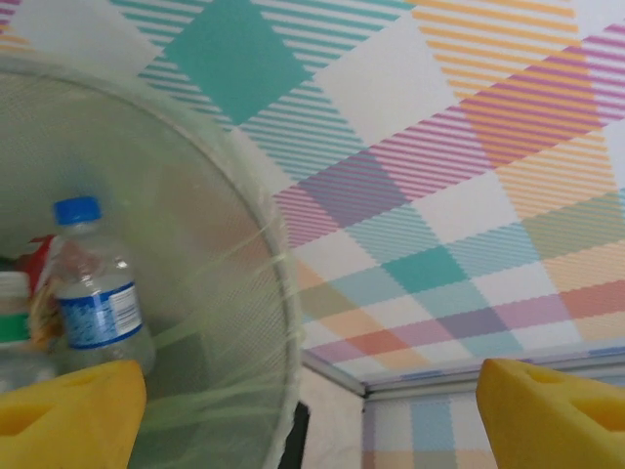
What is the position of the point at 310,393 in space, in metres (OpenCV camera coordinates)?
(0.006, 0.289, 0.703)

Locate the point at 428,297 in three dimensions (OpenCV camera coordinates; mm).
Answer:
(178, 91, 564)

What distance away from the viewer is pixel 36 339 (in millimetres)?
273

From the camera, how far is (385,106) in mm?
328

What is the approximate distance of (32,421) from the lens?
69mm

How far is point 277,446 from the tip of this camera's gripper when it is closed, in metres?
0.17

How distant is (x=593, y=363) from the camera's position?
2.148 ft

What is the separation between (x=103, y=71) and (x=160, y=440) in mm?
257

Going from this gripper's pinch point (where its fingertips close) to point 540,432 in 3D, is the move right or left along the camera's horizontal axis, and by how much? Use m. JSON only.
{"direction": "right", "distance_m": 0.043}

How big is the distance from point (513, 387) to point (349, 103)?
290 millimetres

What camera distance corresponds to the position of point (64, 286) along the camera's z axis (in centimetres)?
29.4

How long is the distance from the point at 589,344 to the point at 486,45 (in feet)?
1.92

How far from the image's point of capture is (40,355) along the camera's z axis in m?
0.27

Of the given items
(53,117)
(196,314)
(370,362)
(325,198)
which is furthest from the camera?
(370,362)

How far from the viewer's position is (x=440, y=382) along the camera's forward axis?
795 mm

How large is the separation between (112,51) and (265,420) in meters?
0.31

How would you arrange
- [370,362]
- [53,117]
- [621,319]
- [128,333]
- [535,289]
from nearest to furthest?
[53,117] → [128,333] → [535,289] → [621,319] → [370,362]

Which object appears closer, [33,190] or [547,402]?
[547,402]

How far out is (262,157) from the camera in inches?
15.24

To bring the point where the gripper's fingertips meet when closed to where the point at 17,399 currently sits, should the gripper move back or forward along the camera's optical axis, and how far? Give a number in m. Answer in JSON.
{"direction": "back", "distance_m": 0.022}

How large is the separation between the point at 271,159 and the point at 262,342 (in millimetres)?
186

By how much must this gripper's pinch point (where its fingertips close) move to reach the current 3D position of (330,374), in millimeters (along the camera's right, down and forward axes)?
(48, 253, 700)

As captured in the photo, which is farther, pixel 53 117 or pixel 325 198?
pixel 325 198

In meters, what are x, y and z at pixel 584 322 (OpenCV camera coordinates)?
(0.423, 0.133, 0.579)

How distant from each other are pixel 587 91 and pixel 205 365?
37.5 centimetres

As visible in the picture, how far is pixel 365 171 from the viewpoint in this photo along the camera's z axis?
15.26 inches

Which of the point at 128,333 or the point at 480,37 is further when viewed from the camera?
the point at 128,333
